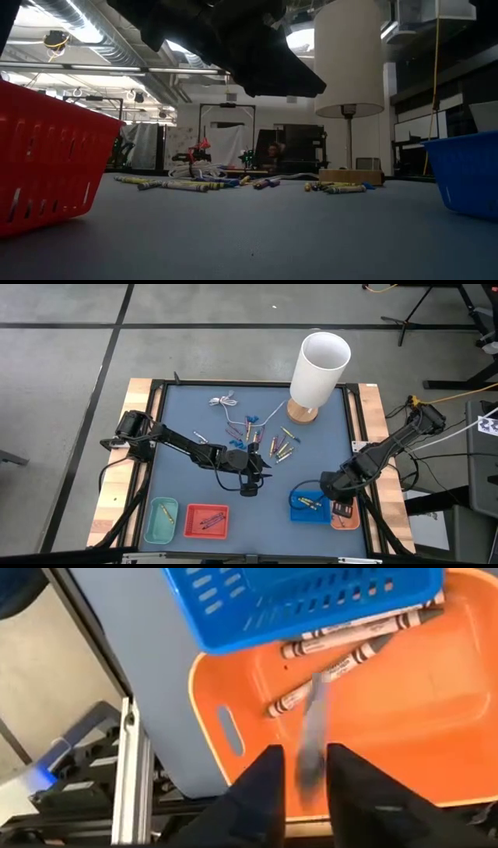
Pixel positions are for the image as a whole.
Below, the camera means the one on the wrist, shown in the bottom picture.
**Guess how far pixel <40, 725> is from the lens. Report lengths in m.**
That's 1.760 m.

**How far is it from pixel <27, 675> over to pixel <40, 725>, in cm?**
Roughly 24.3 cm in a straight line.

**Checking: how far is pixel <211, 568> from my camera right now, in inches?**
I'd estimate 7.8 in.

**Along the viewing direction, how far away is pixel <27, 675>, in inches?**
I'd estimate 64.2 in.

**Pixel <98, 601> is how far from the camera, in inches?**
Maybe 10.6 in.

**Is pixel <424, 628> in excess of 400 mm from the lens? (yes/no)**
No

